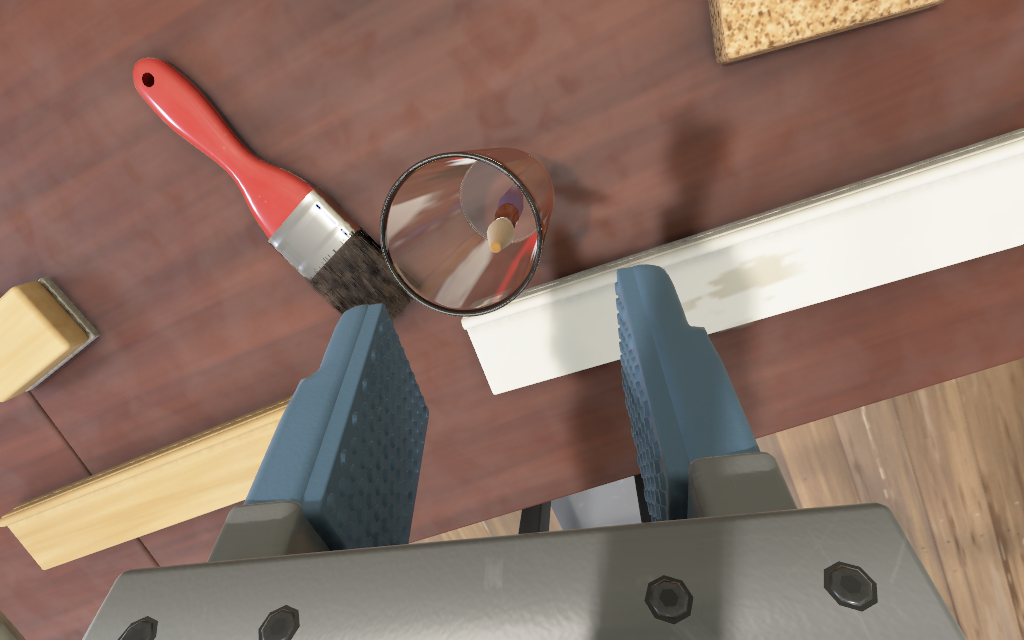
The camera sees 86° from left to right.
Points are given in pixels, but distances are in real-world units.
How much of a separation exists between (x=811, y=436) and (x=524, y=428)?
1.007 metres

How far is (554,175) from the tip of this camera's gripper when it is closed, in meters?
0.237

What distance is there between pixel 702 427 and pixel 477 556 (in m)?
0.037

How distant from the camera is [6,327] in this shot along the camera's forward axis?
1.293 feet

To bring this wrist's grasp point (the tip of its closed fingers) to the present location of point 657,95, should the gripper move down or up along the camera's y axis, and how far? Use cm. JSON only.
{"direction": "up", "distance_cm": 13.9}

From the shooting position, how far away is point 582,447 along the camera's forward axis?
0.405m

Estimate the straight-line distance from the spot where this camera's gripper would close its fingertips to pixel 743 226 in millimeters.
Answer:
244

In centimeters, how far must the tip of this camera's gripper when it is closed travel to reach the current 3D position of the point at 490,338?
23.3

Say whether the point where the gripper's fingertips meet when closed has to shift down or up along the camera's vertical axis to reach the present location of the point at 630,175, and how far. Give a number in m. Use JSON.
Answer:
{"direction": "up", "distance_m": 0.096}

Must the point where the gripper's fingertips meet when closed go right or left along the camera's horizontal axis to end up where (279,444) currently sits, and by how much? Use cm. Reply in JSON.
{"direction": "left", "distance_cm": 4.0}

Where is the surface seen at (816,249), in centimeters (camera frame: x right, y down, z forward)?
(17.8, -4.1, 32.2)

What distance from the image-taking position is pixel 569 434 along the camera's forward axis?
0.403m

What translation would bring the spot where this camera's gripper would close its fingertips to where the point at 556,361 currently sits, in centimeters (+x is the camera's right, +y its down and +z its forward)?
(2.9, 2.1, 23.3)

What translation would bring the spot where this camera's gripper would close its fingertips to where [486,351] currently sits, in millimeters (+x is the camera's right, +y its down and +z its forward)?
(-17, 14, 236)

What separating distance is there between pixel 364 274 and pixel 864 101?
0.317 metres

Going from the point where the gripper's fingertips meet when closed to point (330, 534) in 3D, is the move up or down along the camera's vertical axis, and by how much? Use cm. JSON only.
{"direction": "down", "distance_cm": 2.7}

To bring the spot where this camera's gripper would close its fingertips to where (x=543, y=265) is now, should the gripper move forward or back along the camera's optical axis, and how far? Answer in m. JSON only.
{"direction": "forward", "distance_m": 0.233}

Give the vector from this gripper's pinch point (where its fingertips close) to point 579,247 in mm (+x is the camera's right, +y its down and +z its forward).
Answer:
(44, -54, 227)

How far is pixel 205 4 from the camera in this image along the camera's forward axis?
337 mm

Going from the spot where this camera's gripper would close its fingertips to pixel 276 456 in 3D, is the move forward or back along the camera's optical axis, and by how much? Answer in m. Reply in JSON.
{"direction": "back", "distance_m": 0.040}
